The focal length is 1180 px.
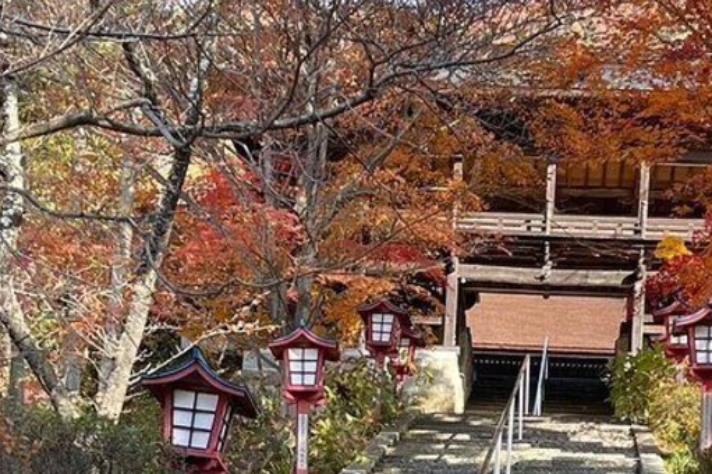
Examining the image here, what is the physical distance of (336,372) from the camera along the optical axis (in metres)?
15.6

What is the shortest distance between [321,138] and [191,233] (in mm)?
1861

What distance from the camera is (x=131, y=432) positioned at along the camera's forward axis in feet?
23.8

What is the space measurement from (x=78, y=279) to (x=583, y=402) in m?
14.7

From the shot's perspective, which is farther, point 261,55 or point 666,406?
point 666,406

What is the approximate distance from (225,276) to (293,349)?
223 centimetres

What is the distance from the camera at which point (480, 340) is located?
30.5 meters

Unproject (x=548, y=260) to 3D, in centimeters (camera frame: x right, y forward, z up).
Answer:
(328, 2005, -39)

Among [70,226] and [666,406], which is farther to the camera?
[666,406]

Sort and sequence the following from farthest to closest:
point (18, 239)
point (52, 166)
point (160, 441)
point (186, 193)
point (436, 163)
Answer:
point (436, 163) → point (52, 166) → point (186, 193) → point (18, 239) → point (160, 441)

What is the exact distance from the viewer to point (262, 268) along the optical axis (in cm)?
1280

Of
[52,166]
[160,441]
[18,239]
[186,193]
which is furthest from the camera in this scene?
[52,166]

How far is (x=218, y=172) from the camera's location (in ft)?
43.5

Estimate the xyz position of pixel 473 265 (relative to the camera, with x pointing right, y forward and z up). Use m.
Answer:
(2.08, 21.03, -0.51)

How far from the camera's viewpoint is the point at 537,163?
1950cm

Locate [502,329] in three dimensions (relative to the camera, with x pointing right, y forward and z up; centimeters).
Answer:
(382, 3077, -242)

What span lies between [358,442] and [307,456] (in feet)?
6.38

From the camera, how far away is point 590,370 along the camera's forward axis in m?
26.7

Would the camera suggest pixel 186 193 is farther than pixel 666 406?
No

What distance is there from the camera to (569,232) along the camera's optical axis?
768 inches

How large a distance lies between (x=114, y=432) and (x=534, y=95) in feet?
30.1

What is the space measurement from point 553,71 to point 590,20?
1.11 meters

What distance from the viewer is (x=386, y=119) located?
1375cm
